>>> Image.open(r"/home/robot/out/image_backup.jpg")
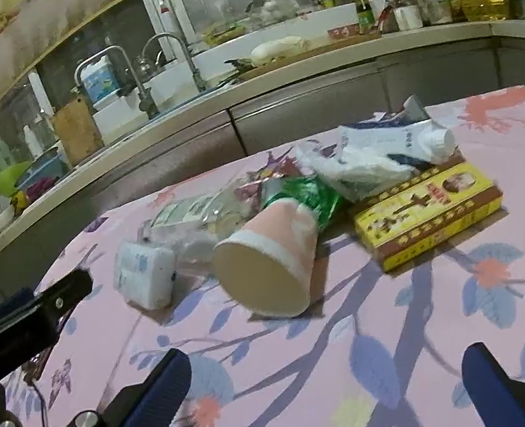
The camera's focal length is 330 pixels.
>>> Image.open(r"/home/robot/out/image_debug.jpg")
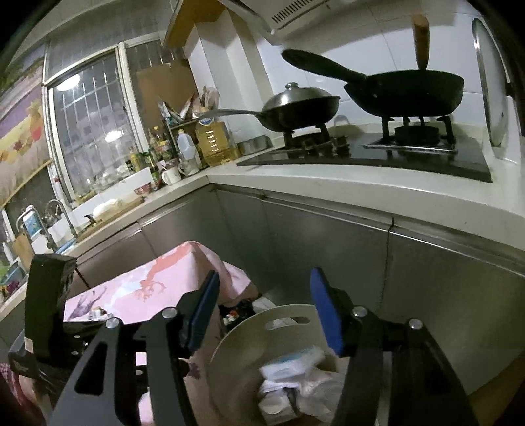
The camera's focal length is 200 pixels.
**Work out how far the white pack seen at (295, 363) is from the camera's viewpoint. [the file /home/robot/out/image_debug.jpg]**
about 256 mm

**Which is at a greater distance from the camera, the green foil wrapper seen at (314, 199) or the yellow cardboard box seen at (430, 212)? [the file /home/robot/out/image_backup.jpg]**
the green foil wrapper

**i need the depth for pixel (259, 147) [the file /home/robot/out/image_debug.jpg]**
about 1034 mm

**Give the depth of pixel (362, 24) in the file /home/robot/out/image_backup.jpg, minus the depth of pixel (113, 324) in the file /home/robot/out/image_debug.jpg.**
999 mm

